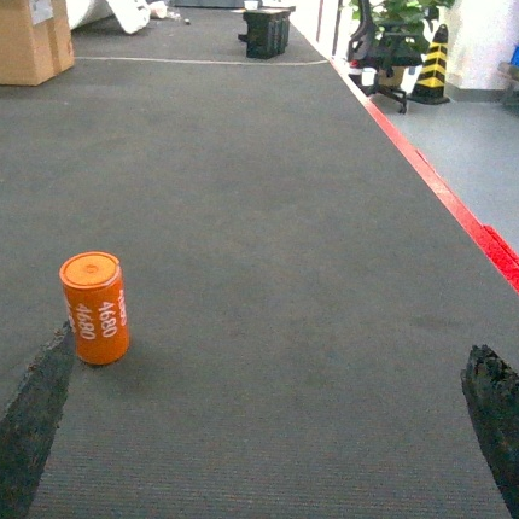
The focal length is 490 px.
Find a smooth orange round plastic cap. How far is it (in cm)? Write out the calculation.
Pixel: (88, 270)
Edge pixels: (60, 270), (116, 270)
Span in the image = 116 - 60 = 56 px
Actual span ≈ 4.1 cm
Depth = focal length × actual span / span in the image = 490 × 4.1 / 56 = 35.9 cm
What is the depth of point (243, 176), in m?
0.728
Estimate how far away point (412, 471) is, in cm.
31.7
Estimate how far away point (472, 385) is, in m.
0.097
